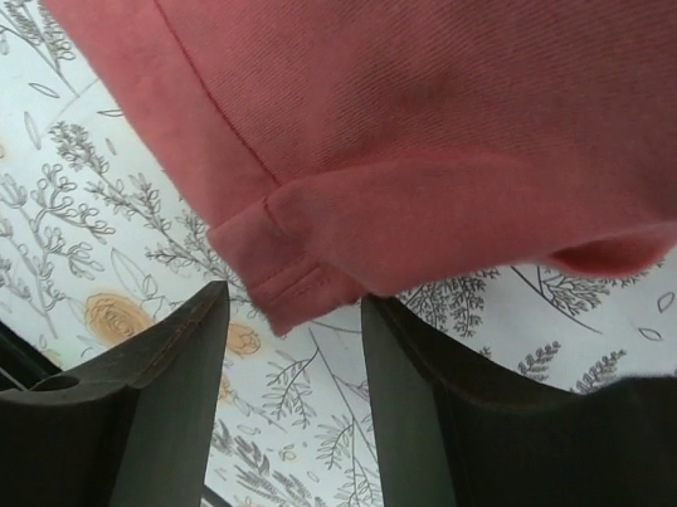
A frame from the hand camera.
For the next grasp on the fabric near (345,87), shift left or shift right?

Right

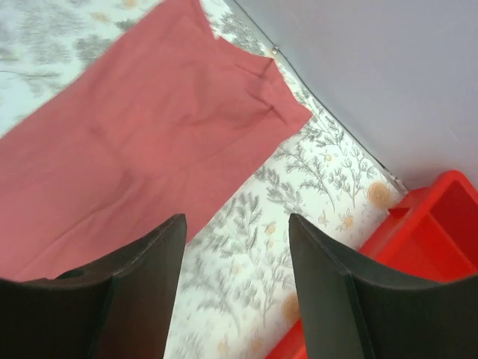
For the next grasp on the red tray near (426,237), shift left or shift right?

Right

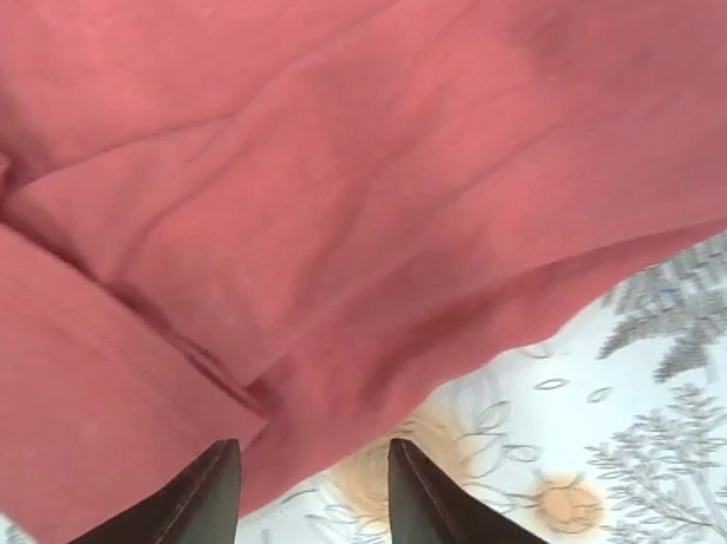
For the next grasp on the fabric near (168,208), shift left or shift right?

Left

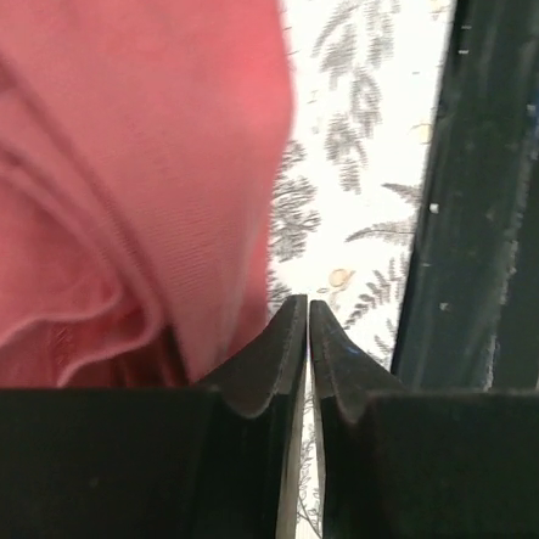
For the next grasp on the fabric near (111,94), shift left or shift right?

Left

